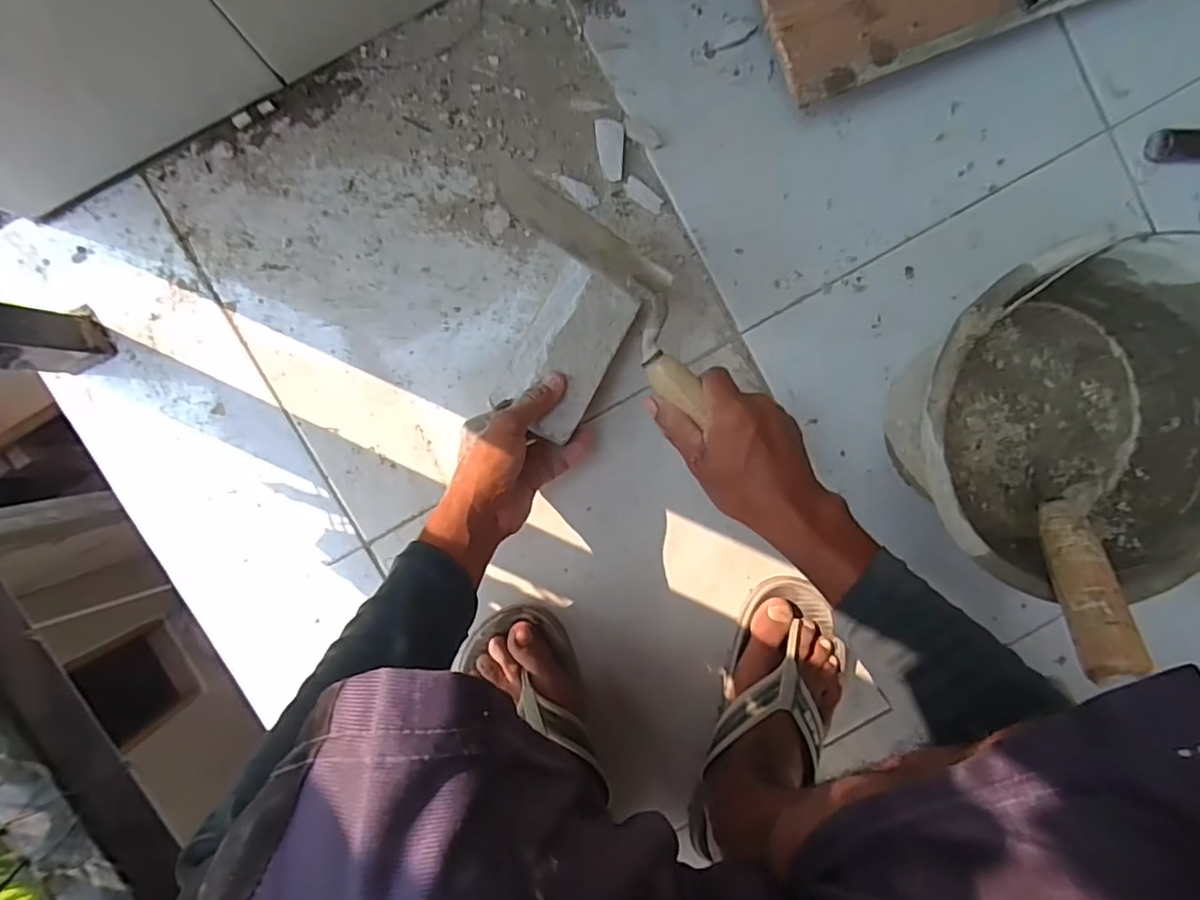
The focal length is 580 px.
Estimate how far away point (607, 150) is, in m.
0.524
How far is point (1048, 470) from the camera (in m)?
0.397
